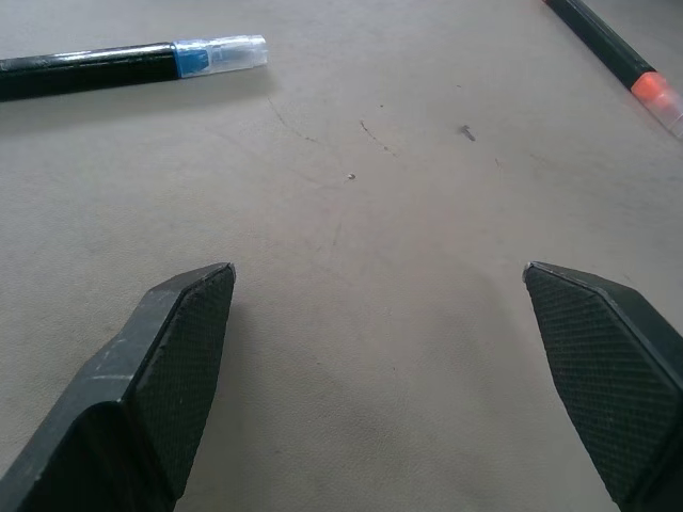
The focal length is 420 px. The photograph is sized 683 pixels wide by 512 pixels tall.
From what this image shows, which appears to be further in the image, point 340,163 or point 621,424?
point 340,163

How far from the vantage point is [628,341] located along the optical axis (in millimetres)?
65

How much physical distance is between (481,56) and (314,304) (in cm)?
14.5

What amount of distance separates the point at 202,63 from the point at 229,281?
83mm

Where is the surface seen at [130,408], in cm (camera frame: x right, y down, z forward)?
(-2.8, 2.0, 5.7)

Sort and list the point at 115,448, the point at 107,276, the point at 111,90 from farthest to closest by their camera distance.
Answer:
the point at 111,90 > the point at 107,276 > the point at 115,448

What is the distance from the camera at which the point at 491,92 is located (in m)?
0.171

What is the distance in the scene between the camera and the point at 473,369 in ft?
0.344

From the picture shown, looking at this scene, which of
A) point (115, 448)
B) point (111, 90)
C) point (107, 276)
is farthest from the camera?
point (111, 90)

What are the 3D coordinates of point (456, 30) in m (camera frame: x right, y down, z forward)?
(0.054, -0.106, 0.192)

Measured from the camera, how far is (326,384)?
9.8 centimetres

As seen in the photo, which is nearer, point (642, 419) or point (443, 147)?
point (642, 419)

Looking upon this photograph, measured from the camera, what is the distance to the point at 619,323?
0.223 feet

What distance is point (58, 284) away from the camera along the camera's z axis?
0.097m

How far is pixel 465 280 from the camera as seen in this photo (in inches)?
4.68

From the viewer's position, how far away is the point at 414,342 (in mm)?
107

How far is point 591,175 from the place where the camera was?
15.7 cm

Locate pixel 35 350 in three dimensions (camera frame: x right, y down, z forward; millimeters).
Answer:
(-64, 19, 89)

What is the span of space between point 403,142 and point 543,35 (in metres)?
0.126

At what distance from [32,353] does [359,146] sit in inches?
4.12

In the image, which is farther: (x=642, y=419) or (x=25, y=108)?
(x=25, y=108)

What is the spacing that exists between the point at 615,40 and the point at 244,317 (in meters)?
0.223

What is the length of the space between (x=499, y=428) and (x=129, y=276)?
0.311 feet
